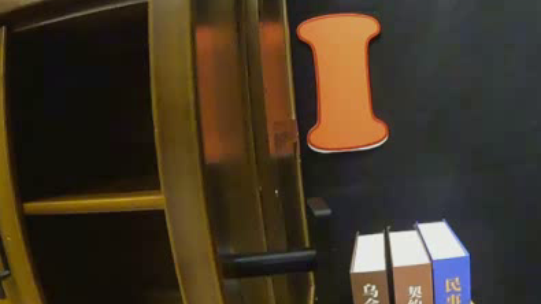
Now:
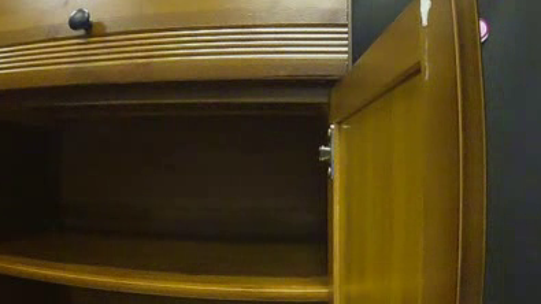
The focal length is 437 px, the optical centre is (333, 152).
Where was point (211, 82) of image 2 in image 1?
out of view
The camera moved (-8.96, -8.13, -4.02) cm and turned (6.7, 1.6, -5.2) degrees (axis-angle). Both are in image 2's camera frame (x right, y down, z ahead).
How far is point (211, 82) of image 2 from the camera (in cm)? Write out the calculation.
Same point in image 1: out of view, so can't triangulate
Estimated depth ~ 42.4 cm
